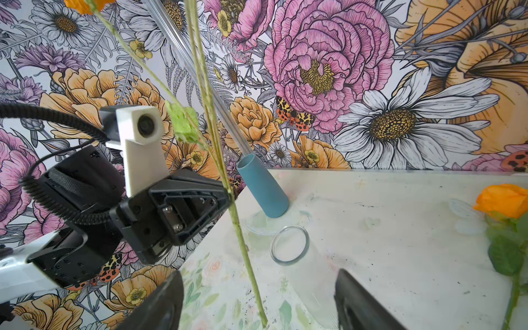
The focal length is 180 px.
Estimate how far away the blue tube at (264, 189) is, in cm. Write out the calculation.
Real span ≈ 22.3 cm
Endpoints: (242, 157), (282, 214)
Span in the image = sqrt((282 - 242)^2 + (214 - 157)^2) = 70 px
Depth = focal length * real span / span in the image = 180 * 22.3 / 70 = 57.3 cm
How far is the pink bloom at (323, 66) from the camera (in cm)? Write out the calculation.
Real span ≈ 33.5 cm
Endpoints: (266, 66), (390, 66)
Span in the image = 390 - 266 = 124 px
Depth = focal length * real span / span in the image = 180 * 33.5 / 124 = 48.6 cm
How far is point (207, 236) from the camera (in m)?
0.782
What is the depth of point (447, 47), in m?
0.336
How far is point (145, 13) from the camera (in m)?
0.664
